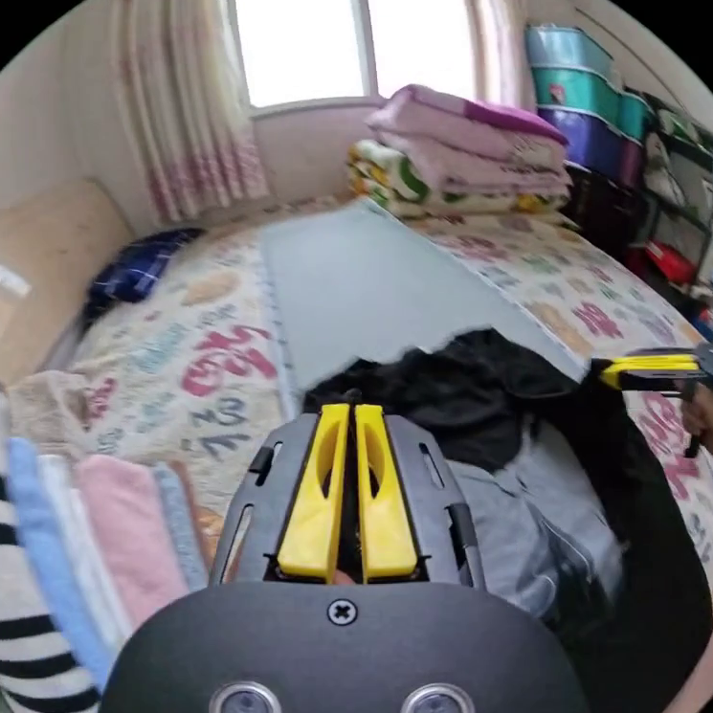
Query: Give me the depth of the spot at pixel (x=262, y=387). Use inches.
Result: 22.2 inches
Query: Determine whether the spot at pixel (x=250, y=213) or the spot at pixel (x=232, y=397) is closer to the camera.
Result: The spot at pixel (x=232, y=397)
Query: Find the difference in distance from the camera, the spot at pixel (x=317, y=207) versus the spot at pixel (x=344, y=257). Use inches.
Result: 29.6 inches
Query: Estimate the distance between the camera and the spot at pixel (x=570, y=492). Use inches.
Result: 12.9 inches
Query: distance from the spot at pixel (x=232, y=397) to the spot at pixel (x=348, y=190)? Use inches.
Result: 79.8 inches
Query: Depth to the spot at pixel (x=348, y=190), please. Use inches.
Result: 77.6 inches
